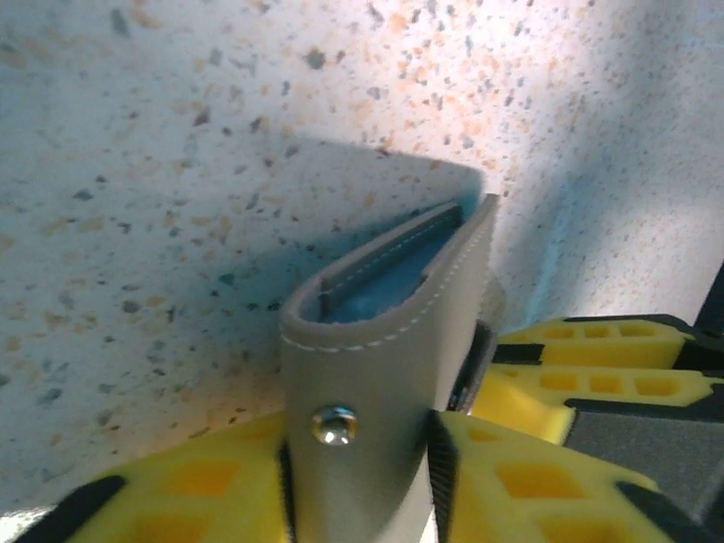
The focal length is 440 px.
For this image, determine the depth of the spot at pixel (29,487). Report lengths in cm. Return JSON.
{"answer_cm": 7.0}
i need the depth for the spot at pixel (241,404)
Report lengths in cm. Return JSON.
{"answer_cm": 9.3}
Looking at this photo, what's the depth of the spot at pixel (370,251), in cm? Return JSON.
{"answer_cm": 8.5}
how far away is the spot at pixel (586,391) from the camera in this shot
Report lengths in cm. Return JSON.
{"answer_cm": 11.6}
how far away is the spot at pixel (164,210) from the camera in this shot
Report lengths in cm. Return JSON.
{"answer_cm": 6.8}
